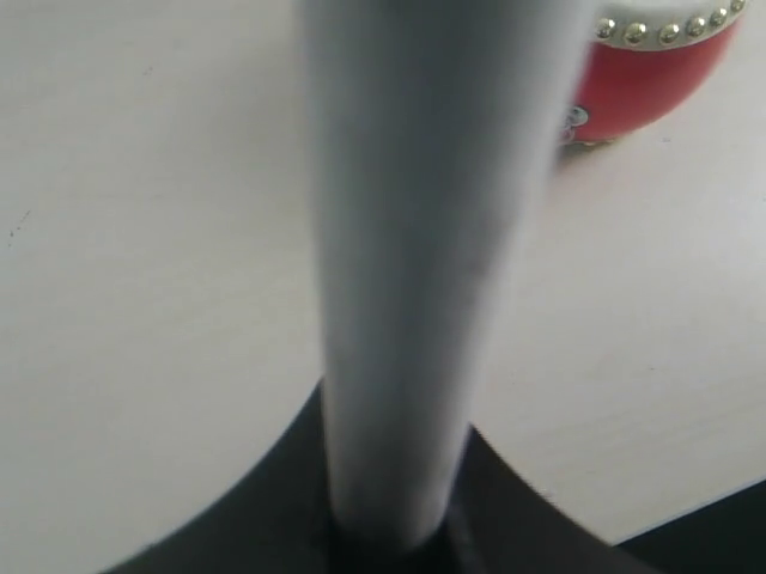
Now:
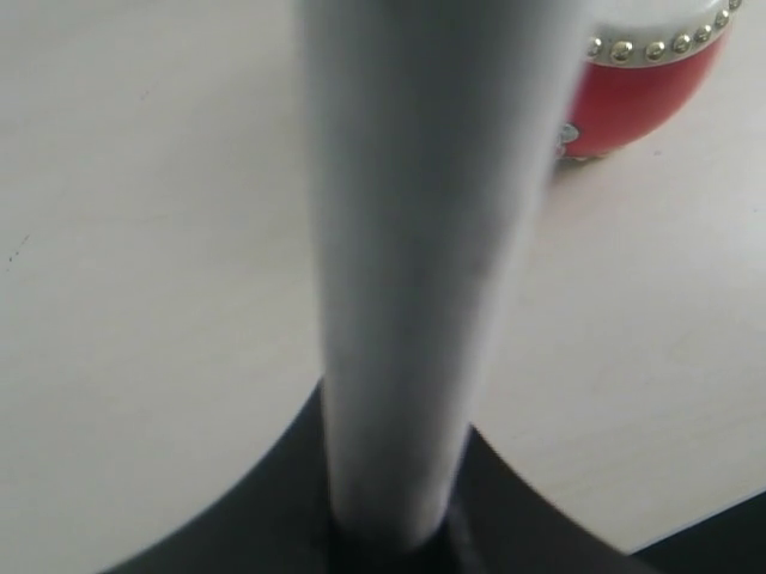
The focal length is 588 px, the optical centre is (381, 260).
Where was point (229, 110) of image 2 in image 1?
[232, 87]
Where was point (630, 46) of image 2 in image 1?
[643, 28]
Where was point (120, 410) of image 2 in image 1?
[119, 388]
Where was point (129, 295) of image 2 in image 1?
[130, 273]
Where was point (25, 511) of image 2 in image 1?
[24, 485]
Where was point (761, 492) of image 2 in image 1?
[760, 482]
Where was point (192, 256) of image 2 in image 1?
[193, 235]
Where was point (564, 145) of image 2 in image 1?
[573, 129]
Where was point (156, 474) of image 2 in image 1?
[155, 451]
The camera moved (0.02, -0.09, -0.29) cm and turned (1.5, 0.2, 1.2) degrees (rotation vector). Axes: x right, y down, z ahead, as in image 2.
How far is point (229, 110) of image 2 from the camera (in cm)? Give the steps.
Same point in image 1: (232, 87)
Lens distortion: small
Corrected for the turn = (232, 87) rotated by (-1.5, -0.2, -1.2) degrees = (227, 107)
Parallax in y = 107 - 110 = -3 px, too small to triangulate
Estimated depth ~ 37.5 cm
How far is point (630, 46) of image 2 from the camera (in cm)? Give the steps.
Same point in image 1: (643, 28)
Lens distortion: small
Corrected for the turn = (643, 28) rotated by (-1.5, -0.2, -1.2) degrees = (633, 41)
Parallax in y = 41 - 46 = -5 px, too small to triangulate
Estimated depth ~ 24.8 cm
